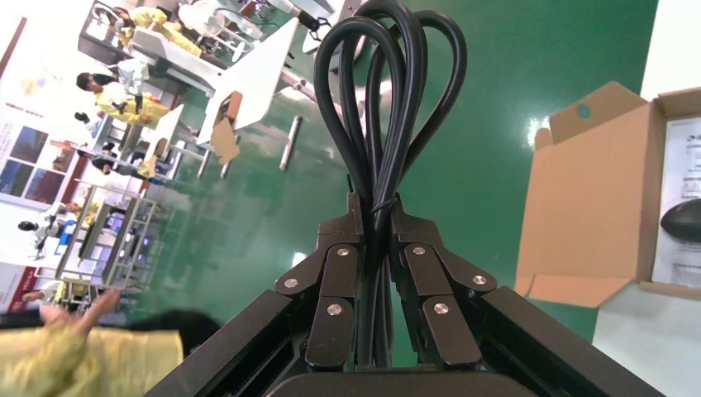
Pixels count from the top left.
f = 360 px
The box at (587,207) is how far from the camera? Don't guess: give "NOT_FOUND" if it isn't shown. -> 50.7 cm
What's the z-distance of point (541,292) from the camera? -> 53.8 cm
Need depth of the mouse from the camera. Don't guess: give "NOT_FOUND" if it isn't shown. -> 41.4 cm
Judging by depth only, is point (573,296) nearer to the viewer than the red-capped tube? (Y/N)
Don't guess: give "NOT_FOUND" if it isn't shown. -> NOT_FOUND
